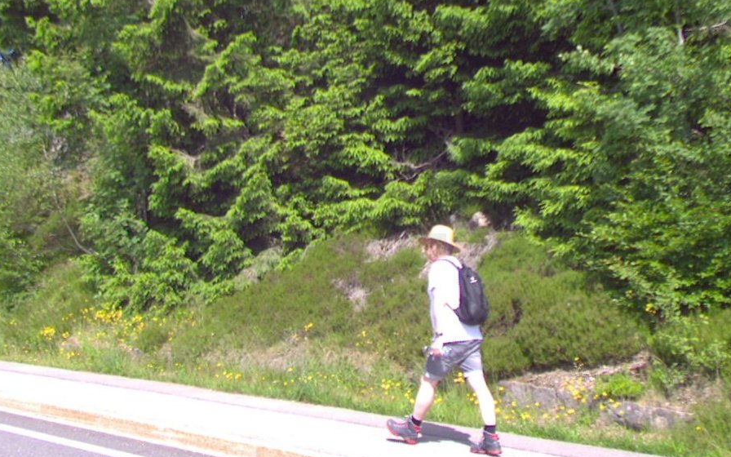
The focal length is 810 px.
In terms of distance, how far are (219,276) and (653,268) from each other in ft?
26.4

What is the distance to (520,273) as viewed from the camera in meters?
10.4

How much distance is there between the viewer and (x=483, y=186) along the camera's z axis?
1264cm

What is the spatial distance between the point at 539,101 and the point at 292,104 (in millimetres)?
4122

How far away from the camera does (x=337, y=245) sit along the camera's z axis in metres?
13.1

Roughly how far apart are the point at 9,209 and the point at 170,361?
8.41 metres

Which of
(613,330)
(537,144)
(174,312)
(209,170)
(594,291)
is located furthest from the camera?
(209,170)

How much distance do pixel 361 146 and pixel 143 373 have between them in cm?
526

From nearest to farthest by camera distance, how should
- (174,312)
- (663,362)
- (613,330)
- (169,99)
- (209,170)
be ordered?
(663,362) < (613,330) < (174,312) < (209,170) < (169,99)

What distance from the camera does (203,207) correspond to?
1526 cm

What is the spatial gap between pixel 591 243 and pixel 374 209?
167 inches

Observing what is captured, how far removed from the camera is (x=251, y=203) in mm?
13663

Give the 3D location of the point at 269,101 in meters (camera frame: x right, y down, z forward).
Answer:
(-1.73, -2.20, 14.46)

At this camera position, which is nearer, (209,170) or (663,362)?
(663,362)

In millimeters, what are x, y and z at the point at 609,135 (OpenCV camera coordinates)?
(2841, -1055, 9877)

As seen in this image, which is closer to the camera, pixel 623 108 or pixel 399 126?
pixel 623 108

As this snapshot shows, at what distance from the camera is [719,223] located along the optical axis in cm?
869

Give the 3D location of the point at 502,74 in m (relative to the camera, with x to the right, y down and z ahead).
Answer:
(2.05, -2.26, 12.59)

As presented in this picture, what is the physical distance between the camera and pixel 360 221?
533 inches

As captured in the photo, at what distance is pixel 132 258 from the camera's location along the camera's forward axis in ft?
51.0

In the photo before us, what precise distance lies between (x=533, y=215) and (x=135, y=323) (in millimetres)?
6908

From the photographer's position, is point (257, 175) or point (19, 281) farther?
point (19, 281)

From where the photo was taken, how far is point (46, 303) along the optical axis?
51.2 feet
